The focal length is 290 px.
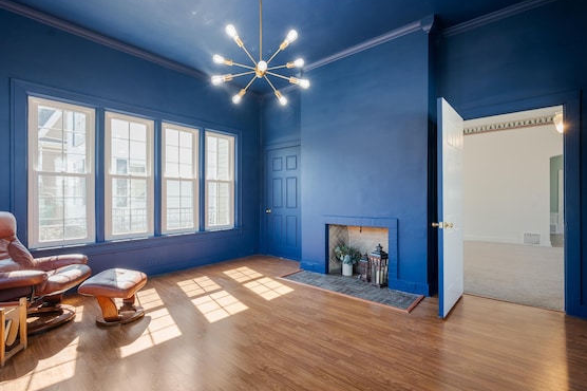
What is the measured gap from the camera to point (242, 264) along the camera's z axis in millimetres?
5068

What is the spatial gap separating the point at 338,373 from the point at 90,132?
4136 millimetres

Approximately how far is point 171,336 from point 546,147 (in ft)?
28.9

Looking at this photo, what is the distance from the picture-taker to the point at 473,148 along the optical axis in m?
8.03

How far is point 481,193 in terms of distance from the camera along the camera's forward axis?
787 cm

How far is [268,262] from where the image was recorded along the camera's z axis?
5236 mm

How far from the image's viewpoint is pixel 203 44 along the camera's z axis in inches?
159

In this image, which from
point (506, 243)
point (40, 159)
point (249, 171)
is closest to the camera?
point (40, 159)

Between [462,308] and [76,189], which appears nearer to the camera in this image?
[462,308]

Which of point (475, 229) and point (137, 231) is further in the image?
point (475, 229)

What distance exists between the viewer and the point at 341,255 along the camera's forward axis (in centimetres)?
451

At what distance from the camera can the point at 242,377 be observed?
1.95 meters

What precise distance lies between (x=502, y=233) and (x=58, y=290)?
356 inches

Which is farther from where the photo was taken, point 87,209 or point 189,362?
point 87,209

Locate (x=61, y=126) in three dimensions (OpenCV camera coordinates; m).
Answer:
(-2.94, -0.88, 3.67)

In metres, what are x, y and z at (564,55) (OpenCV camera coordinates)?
(2.80, -1.45, 2.94)

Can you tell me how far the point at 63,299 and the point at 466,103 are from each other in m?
5.38

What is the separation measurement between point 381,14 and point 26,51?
415 cm

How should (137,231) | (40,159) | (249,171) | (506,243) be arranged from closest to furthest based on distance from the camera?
(40,159), (137,231), (249,171), (506,243)

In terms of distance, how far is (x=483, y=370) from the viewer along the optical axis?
6.58 ft

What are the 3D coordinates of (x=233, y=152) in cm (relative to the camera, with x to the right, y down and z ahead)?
(-117, -84, 567)

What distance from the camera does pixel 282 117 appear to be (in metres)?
5.67

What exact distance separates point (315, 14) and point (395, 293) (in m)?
3.52
